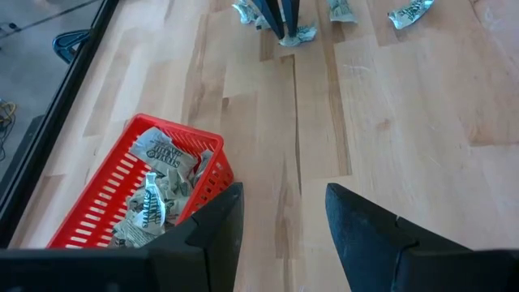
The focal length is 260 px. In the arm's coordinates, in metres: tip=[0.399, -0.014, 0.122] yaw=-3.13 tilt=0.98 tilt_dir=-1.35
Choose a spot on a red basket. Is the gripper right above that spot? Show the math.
Red basket: at (98, 211)
Going straight down, the gripper lands at: (320, 252)
Offset right in the picture: about -0.193 m
Offset up in the picture: about 0.042 m
Picture right, in the arm's axes = (cos(yaw), sin(yaw)) = (cos(-3.13), sin(-3.13)) = (-1.000, -0.012)
Picture up, in the arm's axes = (-sin(yaw), cos(yaw)) = (0.012, -1.000)
Move = offset right * picture right + offset up * picture up = -0.193 * (-1.000, -0.012) + 0.042 * (0.012, -1.000) = (0.194, -0.040) m
Target = tip + move = (0.399, -0.014) + (0.194, -0.040) = (0.593, -0.054) m
Length of the move = sqrt(0.194^2 + (-0.040)^2) = 0.198 m
Lined up (within 0.02 m)? 0.198 >= 0.02, so no
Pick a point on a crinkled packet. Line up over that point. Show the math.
Crinkled packet: at (404, 15)
Going straight down, the gripper lands at: (320, 252)
Offset right in the picture: about 0.115 m
Offset up in the picture: about 0.213 m
Picture right, in the arm's axes = (cos(yaw), sin(yaw)) = (cos(-3.13), sin(-3.13)) = (-1.000, -0.012)
Picture up, in the arm's axes = (-sin(yaw), cos(yaw)) = (0.012, -1.000)
Move = offset right * picture right + offset up * picture up = 0.115 * (-1.000, -0.012) + 0.213 * (0.012, -1.000) = (-0.112, -0.214) m
Target = tip + move = (0.399, -0.014) + (-0.112, -0.214) = (0.287, -0.228) m
Length of the move = sqrt((-0.112)^2 + (-0.214)^2) = 0.242 m
Lined up to begin with (within 0.02 m)? 0.242 >= 0.02, so no
